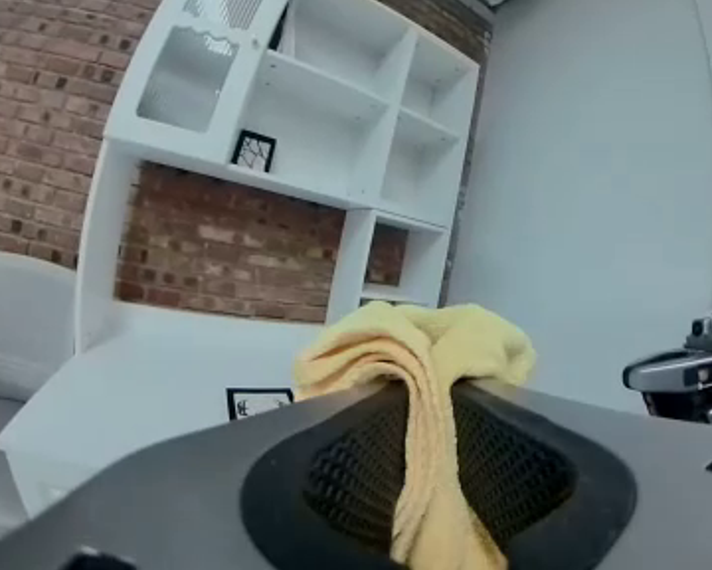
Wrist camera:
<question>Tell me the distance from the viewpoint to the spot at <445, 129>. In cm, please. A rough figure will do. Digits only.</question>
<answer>89</answer>
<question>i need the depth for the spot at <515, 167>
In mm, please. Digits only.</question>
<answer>1085</answer>
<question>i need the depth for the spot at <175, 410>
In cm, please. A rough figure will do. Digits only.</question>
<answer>57</answer>
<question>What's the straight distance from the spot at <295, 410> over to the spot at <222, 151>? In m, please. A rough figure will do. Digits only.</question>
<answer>0.73</answer>
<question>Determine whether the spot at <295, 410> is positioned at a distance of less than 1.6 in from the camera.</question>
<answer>Nope</answer>
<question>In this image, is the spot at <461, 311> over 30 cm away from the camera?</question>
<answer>Nope</answer>
